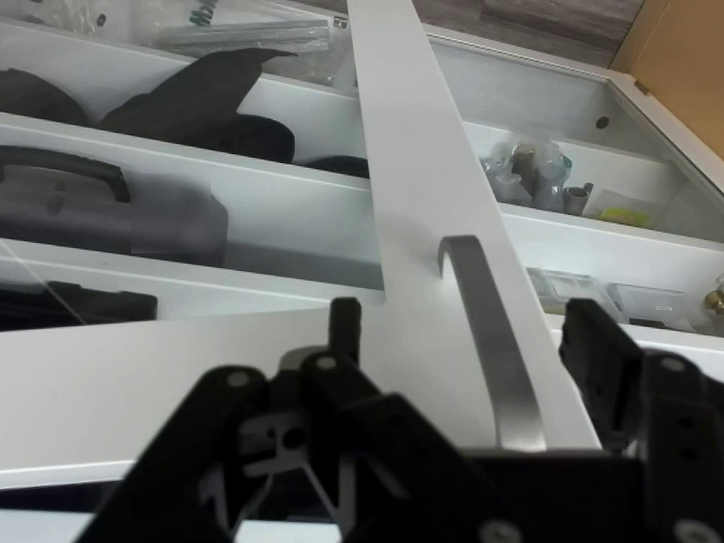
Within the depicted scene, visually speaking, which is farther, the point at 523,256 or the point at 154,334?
the point at 523,256

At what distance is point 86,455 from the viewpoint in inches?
6.42

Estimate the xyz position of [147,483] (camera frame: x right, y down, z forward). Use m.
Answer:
(-0.033, 0.033, 0.086)

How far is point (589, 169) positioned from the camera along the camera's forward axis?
1022mm

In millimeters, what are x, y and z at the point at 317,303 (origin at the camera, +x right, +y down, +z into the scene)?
(-43, 31, 528)

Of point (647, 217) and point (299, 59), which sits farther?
point (647, 217)

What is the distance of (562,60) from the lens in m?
1.251

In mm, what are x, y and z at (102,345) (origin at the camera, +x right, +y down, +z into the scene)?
(-91, 26, 194)

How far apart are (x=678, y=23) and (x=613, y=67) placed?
0.671 feet

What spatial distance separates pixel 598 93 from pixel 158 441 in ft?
4.534

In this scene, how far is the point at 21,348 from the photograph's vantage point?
0.633ft

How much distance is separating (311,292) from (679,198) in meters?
0.842

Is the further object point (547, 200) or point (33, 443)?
point (547, 200)

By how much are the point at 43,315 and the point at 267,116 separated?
536 millimetres

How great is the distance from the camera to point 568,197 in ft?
3.364

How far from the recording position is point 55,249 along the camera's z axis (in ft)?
1.605

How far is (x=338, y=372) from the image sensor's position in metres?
0.120

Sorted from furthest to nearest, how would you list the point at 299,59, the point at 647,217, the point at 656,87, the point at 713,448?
the point at 656,87
the point at 647,217
the point at 299,59
the point at 713,448

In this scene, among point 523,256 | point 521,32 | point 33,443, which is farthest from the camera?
point 521,32

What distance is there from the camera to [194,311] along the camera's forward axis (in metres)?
0.523

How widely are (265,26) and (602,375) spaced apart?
1094 mm

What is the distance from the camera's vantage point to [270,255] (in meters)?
0.750

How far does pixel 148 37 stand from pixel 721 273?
1083 millimetres
